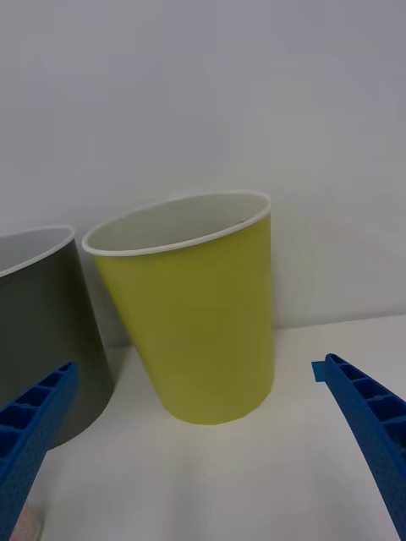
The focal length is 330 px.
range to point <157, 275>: 29.1 centimeters
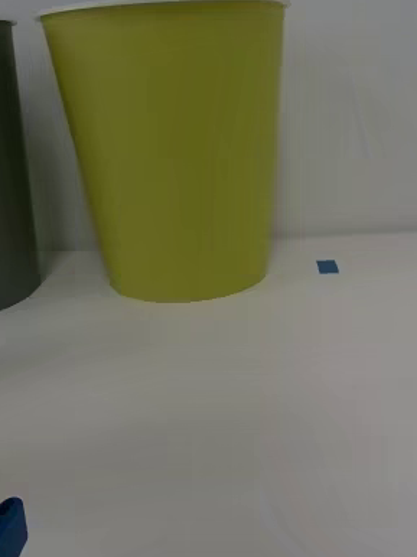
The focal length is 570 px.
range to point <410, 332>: 42.1 centimeters
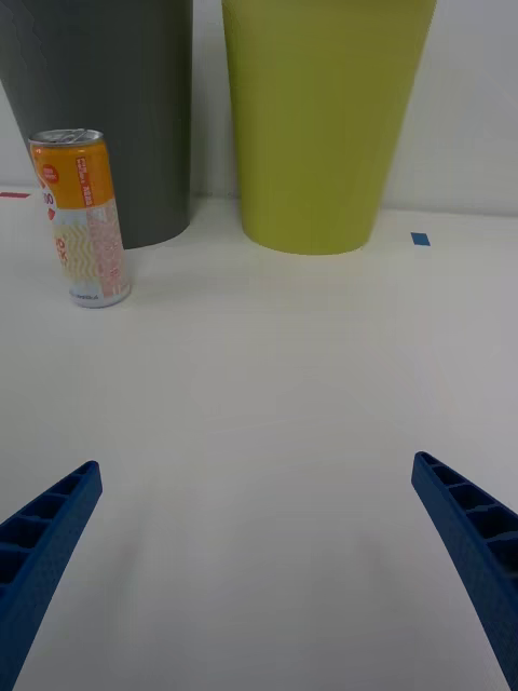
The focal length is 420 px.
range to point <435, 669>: 16.5 centimeters
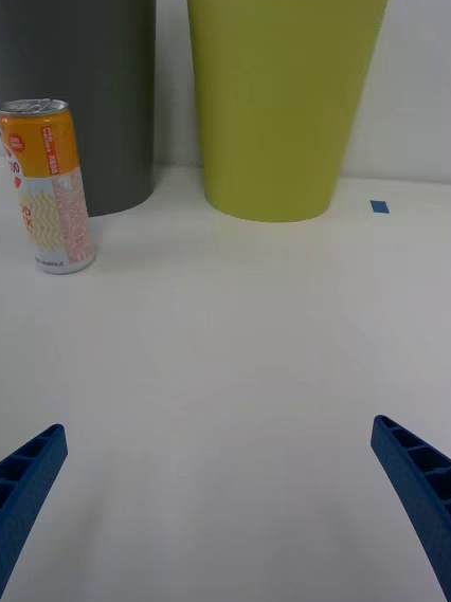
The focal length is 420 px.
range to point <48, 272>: 36.6 centimeters
